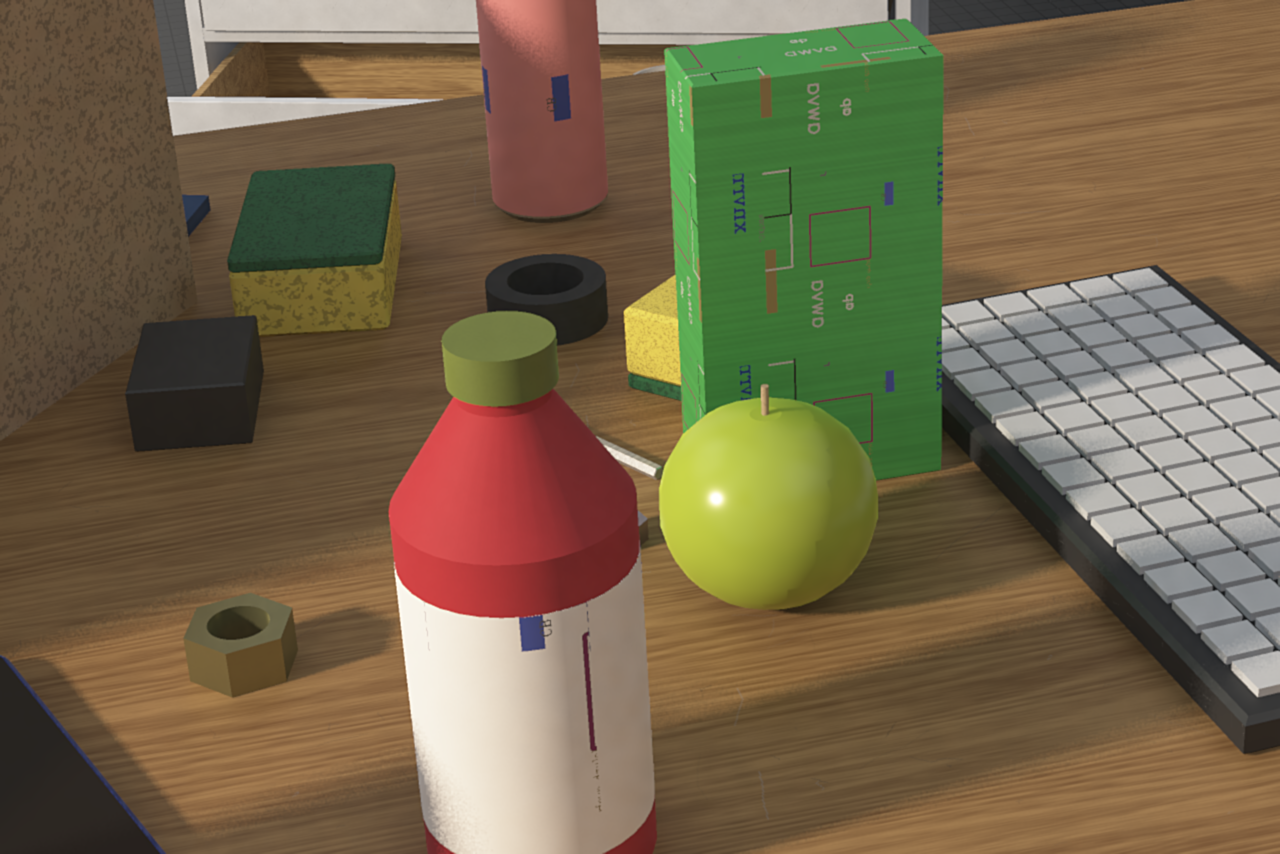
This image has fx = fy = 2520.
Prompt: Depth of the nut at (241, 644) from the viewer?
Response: The nut at (241, 644) lies at roughly 31.8in from the camera.

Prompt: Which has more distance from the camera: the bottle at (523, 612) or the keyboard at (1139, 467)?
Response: Of the keyboard at (1139, 467) and the bottle at (523, 612), the one with the larger depth is the keyboard.

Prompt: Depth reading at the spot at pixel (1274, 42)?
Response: The camera is separated from the spot at pixel (1274, 42) by 51.0in.

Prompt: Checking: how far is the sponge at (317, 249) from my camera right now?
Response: The range from the camera to the sponge at (317, 249) is 40.7in.

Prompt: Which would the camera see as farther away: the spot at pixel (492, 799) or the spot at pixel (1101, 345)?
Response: Given the spot at pixel (492, 799) and the spot at pixel (1101, 345), the farther one from the lens is the spot at pixel (1101, 345).

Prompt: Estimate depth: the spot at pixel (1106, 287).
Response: The spot at pixel (1106, 287) has a depth from the camera of 39.7in.

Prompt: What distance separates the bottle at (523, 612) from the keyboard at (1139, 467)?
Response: The distance separating the bottle at (523, 612) and the keyboard at (1139, 467) is roughly 11.8in.

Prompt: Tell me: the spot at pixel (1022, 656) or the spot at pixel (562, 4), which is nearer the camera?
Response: Of the spot at pixel (1022, 656) and the spot at pixel (562, 4), the shallower in depth is the spot at pixel (1022, 656).

